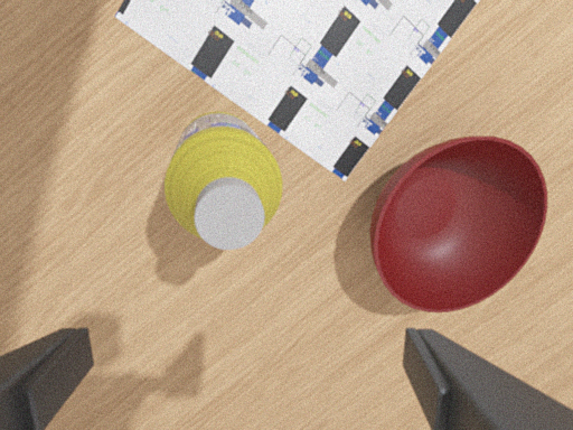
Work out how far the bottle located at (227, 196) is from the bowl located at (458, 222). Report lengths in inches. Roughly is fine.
Estimated: 11 in.
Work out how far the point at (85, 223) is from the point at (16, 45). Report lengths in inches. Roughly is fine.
Estimated: 5 in.
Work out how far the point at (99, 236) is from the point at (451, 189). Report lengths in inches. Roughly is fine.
Estimated: 12 in.
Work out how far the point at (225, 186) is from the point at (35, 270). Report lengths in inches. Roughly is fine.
Estimated: 9 in.
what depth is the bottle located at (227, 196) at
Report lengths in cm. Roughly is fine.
Close to 16 cm.
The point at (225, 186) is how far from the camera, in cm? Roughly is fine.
Somewhere near 16 cm.
